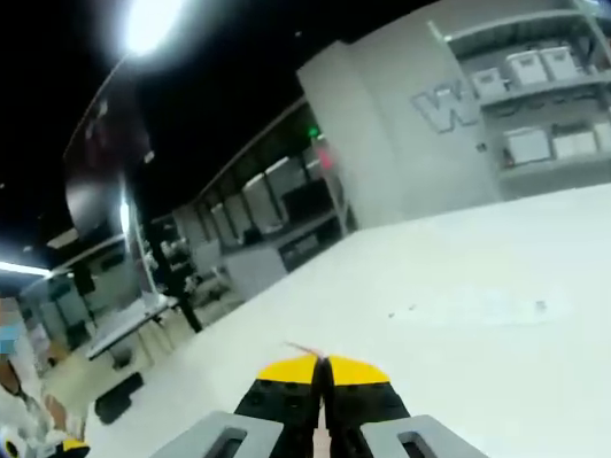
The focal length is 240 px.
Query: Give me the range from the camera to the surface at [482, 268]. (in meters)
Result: ~0.349 meters.
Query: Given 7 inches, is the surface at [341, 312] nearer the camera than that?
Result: Nope.
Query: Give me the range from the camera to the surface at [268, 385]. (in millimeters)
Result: ~73 millimeters.
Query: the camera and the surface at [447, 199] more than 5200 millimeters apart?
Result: Nope.
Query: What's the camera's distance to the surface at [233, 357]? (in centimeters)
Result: ~40.3 centimeters.
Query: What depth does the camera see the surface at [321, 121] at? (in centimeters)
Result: ~269.0 centimeters.
